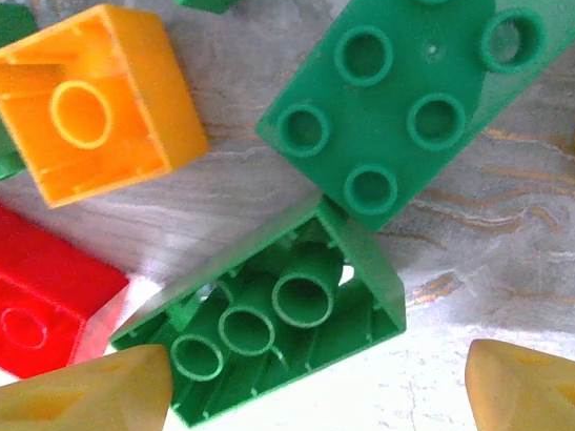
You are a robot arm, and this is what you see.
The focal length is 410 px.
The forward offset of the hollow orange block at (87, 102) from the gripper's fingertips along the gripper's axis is 15 mm.
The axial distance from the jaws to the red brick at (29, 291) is 10 mm.
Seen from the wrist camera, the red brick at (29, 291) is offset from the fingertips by 69 mm left.
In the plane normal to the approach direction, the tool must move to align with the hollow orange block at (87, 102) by 47 mm left and 56 mm up.
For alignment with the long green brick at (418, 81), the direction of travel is right.
